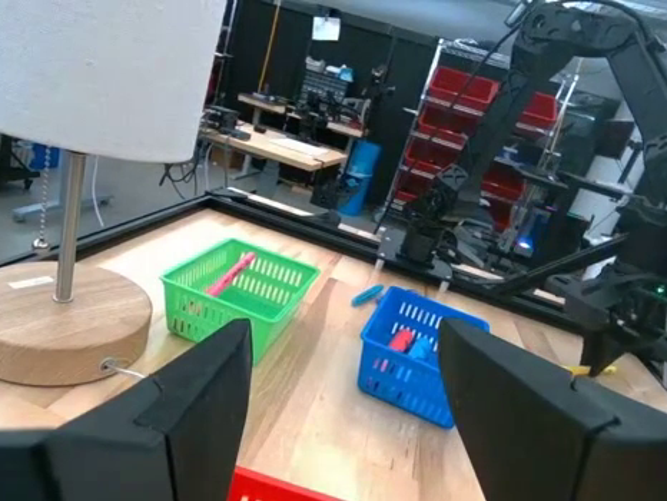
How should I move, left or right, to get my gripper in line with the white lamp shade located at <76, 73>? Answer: left
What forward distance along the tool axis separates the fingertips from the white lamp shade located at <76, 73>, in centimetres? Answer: around 18.5 centimetres
